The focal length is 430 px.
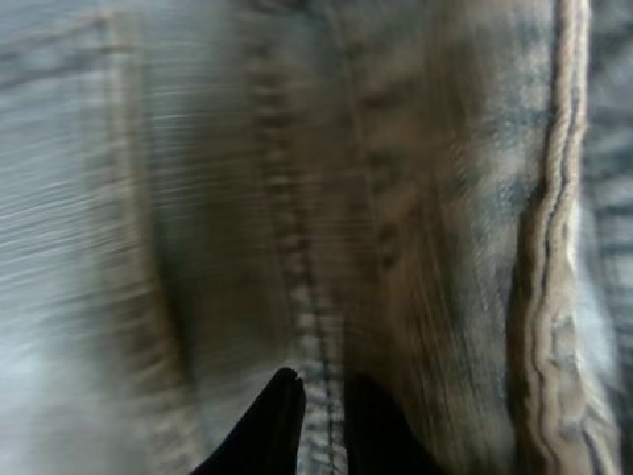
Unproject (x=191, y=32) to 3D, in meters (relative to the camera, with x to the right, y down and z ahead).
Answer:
(-0.032, -0.053, 0.112)

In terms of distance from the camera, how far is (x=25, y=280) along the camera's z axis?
4.65 inches

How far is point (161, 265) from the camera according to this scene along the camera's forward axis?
11.5cm

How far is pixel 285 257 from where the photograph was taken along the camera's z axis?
0.353 ft

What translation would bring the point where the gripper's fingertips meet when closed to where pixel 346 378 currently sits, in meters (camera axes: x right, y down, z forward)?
(0.006, 0.000, 0.009)

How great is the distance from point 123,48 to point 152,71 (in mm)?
12

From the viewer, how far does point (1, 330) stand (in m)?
0.119

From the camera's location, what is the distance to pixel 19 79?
0.392 feet

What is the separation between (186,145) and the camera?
11.1 centimetres

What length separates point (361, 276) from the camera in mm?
104

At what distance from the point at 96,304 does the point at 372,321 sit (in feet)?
0.246

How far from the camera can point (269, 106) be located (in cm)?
10.6

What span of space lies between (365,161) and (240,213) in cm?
3.4

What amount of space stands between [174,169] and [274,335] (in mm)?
50

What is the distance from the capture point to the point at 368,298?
103 mm

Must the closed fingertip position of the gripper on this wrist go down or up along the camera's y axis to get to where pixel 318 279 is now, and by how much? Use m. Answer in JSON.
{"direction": "up", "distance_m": 0.024}

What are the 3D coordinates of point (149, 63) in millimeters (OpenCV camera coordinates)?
(-44, -46, 113)

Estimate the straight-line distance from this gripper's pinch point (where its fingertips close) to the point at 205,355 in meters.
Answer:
0.035

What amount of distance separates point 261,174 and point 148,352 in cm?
5.7

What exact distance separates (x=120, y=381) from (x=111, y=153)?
0.062 meters

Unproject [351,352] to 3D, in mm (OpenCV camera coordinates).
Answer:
(8, 28, 103)
